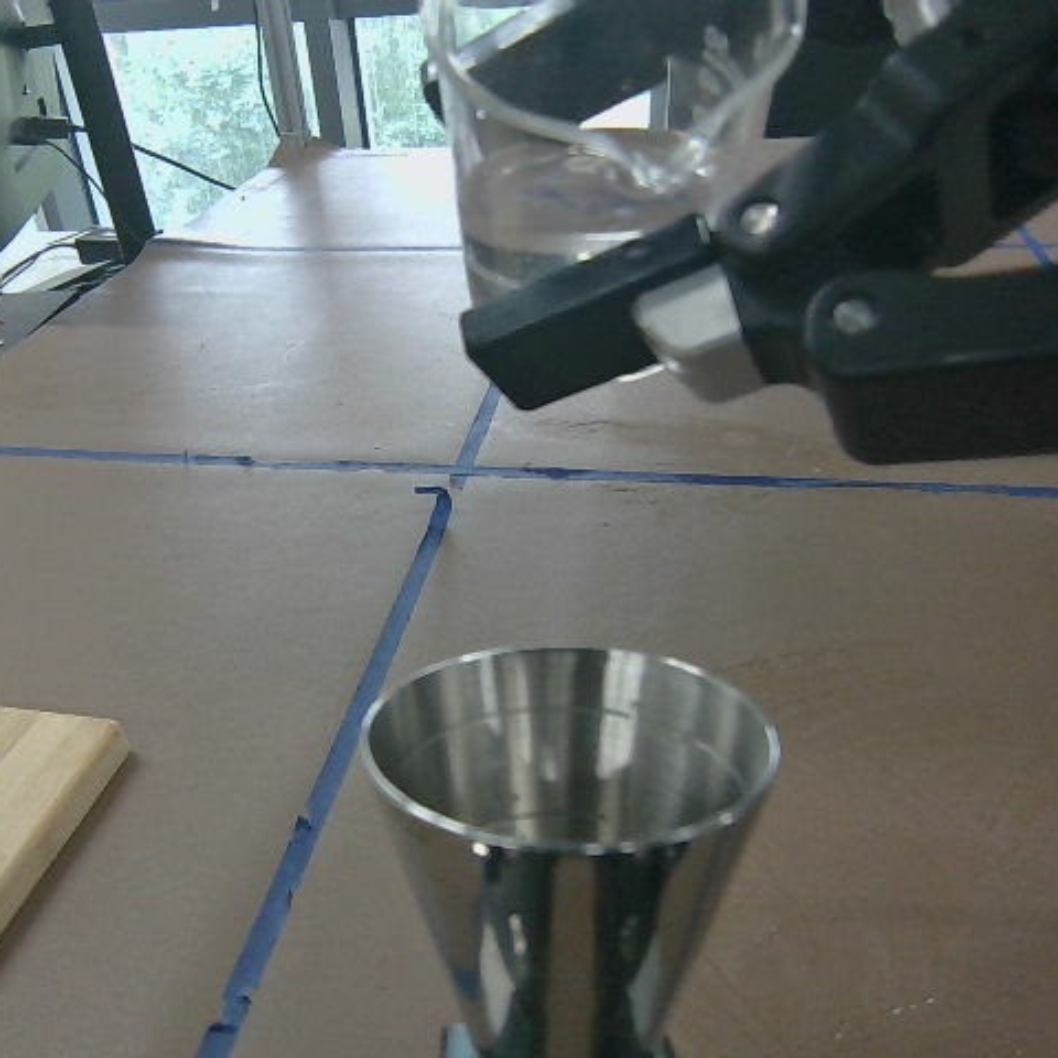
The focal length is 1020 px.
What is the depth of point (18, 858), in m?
0.357
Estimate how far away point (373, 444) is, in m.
0.633
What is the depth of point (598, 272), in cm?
14.3
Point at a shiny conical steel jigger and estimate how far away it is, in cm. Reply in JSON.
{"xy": [571, 792], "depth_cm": 20.9}
